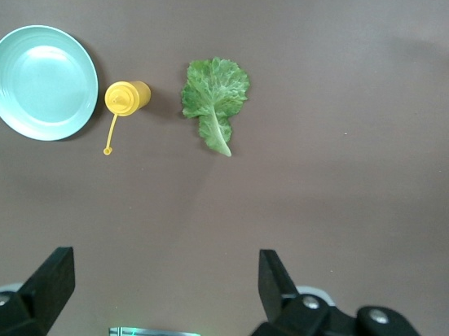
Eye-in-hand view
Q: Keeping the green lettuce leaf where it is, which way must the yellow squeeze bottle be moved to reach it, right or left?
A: right
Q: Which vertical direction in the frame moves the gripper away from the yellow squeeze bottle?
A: down
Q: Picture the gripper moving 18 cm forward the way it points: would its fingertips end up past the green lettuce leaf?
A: no
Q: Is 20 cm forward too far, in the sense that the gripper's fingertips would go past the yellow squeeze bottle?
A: no
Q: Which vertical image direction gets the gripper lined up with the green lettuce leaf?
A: up
